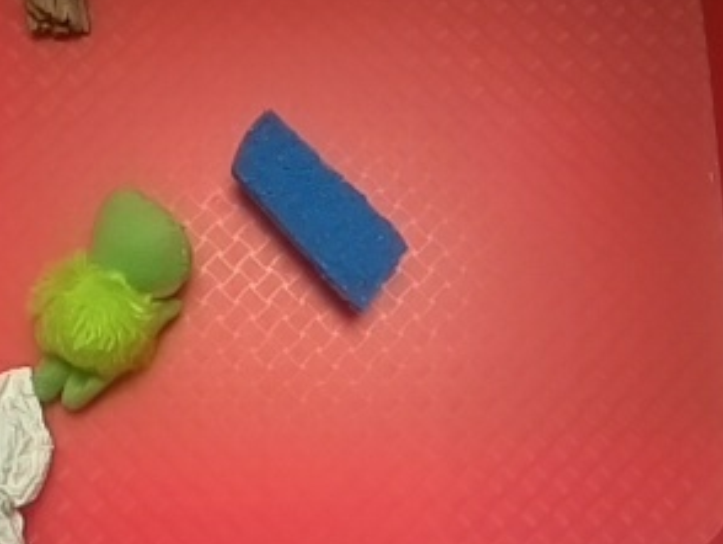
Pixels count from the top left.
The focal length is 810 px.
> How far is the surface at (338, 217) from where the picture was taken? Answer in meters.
Roughly 0.295 m from the viewpoint.
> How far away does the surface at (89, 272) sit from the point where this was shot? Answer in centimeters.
26.9 cm or so.
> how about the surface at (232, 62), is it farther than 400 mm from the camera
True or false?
false
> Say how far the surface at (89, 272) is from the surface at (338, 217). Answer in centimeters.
My estimate is 8.9 cm.
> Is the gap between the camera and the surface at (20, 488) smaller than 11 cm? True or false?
false
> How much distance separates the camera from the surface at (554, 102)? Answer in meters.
0.333 m, roughly.
